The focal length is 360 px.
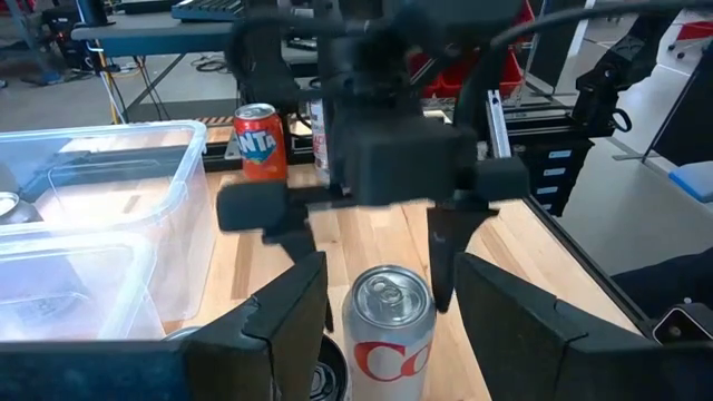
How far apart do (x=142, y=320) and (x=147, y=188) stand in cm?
38.1

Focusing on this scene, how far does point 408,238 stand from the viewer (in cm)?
46.9

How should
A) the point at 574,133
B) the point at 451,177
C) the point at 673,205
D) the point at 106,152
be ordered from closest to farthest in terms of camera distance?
the point at 451,177
the point at 106,152
the point at 574,133
the point at 673,205

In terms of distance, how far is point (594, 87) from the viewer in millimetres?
662

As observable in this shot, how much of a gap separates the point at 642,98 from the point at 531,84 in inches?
32.36

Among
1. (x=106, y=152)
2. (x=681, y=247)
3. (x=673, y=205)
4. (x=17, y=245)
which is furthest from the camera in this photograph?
(x=673, y=205)

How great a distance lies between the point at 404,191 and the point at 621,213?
7.349 ft

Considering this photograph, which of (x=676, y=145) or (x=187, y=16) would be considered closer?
(x=187, y=16)

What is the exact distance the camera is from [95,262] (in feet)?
0.834

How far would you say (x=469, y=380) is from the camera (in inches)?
12.50

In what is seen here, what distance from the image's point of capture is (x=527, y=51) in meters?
2.402

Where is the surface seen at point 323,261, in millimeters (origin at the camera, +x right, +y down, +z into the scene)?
(-10, 16, 99)

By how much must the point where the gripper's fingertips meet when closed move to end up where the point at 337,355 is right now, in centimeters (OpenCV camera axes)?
(-2.1, 5.4, 6.4)

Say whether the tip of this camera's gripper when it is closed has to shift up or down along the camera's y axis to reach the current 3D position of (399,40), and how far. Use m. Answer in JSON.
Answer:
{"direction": "up", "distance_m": 0.099}

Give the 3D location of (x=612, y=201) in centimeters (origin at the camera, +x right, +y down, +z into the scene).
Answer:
(142.4, -1.7, 201.6)

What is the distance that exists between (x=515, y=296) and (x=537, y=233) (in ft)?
1.475

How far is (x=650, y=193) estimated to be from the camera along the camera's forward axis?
2.068 meters

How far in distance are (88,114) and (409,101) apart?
3632 millimetres

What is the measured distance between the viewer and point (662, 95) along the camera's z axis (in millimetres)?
2742

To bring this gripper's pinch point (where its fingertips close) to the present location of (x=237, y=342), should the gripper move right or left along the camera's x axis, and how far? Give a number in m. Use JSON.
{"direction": "left", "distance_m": 0.029}

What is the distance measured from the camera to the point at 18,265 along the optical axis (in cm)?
24.7

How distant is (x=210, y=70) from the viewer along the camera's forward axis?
3.577m

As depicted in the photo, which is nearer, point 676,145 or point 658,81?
point 676,145

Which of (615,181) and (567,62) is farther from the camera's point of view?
(567,62)

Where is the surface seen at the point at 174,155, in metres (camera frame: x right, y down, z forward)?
(-0.238, -0.063, 0.462)

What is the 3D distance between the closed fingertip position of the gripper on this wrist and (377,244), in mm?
352

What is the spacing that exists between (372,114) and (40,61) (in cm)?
478.6
